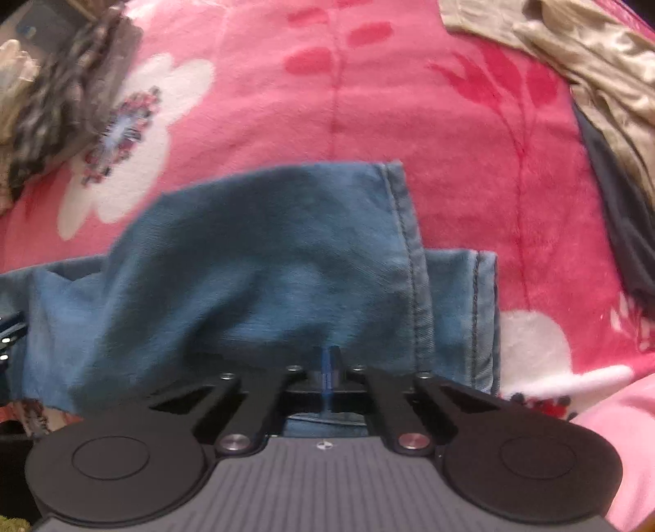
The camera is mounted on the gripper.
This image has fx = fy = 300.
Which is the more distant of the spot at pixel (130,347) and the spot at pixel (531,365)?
The spot at pixel (531,365) is farther.
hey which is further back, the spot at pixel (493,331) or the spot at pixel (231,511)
Probably the spot at pixel (493,331).
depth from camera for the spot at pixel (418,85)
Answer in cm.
19.7 cm.
